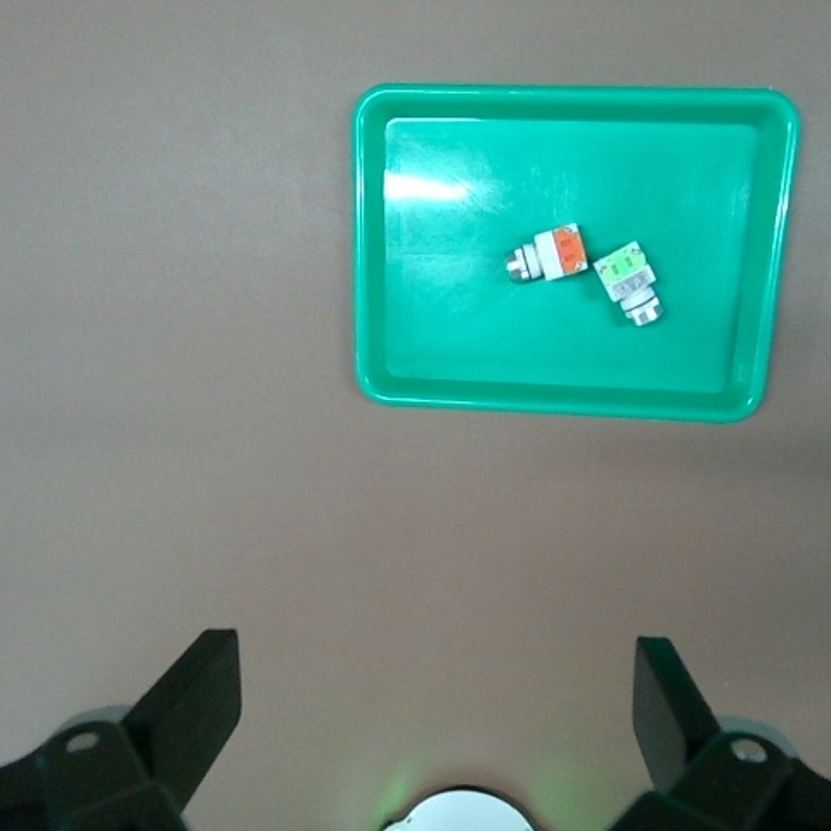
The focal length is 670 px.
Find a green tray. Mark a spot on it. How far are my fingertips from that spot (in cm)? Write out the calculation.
Where the fingertips would meet: at (437, 676), depth ≈ 16.4 cm
Green tray: at (468, 172), depth ≈ 54.2 cm
Forward = object depth - fingertip depth = 54.2 - 16.4 = 37.8 cm
Right of the fingertips ≈ 0.1 cm
Down from the fingertips ≈ -26.5 cm
Total distance = √(forward² + right² + down²) = √(37.8² + 0.1² + (-26.5)²) = 46.2 cm
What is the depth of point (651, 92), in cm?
49.9
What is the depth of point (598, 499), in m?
0.605
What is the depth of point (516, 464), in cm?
60.2
